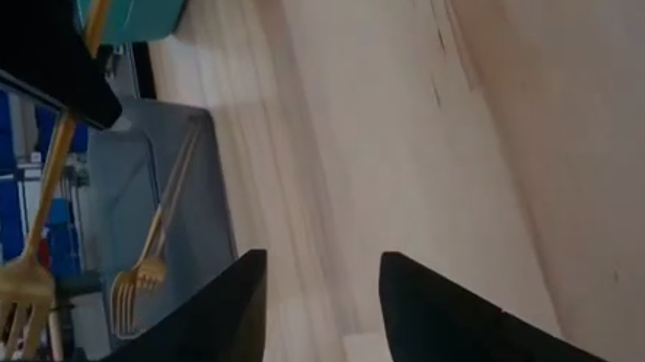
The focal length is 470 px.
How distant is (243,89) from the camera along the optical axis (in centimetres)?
35.8

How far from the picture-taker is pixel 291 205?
31.4cm

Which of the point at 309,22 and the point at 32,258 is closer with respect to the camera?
the point at 32,258

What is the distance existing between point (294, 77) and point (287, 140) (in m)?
0.041

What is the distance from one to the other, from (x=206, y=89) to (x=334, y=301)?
0.232 meters

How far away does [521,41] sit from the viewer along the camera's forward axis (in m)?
0.177

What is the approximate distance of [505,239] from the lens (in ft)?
0.615

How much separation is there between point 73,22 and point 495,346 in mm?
181

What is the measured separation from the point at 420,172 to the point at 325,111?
79 mm

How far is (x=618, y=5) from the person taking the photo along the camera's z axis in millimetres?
152

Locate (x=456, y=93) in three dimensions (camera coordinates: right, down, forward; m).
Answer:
(0.055, -0.036, 0.202)

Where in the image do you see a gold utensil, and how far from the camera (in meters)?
(153, 244), 0.419 meters

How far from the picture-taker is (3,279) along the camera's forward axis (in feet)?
0.590

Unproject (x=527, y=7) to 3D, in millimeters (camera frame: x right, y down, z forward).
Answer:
(73, -62, 175)

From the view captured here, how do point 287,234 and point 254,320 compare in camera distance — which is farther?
point 287,234

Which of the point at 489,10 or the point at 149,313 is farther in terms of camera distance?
the point at 149,313

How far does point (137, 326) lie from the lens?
1.377 ft

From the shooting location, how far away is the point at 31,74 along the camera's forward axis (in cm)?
16.7
